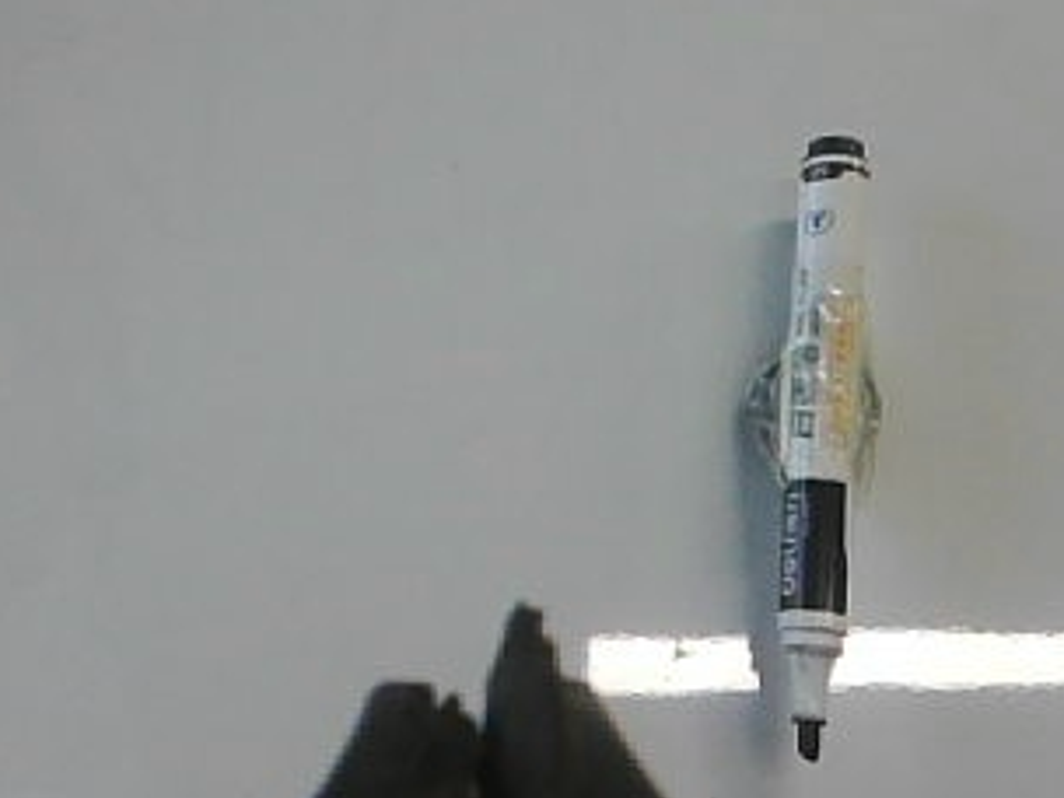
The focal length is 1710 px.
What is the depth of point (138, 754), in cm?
37.0
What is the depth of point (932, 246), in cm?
39.9
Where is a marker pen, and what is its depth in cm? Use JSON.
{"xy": [824, 418], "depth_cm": 36.5}
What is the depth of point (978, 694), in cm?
37.7
